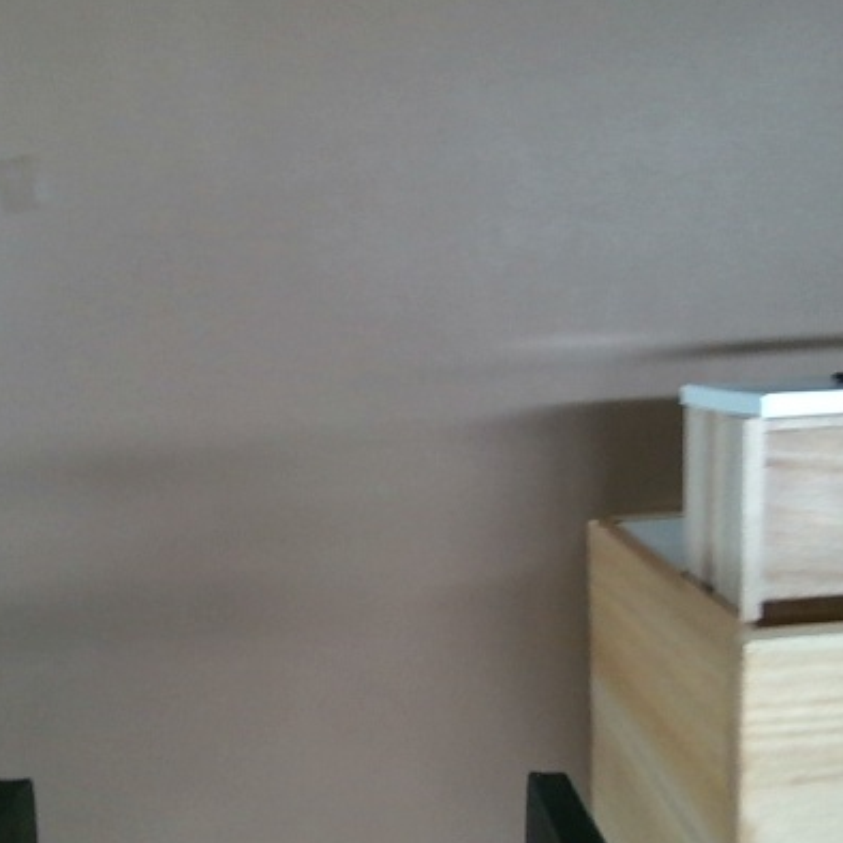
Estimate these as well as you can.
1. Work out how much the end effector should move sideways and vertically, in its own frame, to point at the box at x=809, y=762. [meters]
0.204 m to the right and 0.070 m down
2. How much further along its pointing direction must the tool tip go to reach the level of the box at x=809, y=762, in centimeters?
16.9 cm
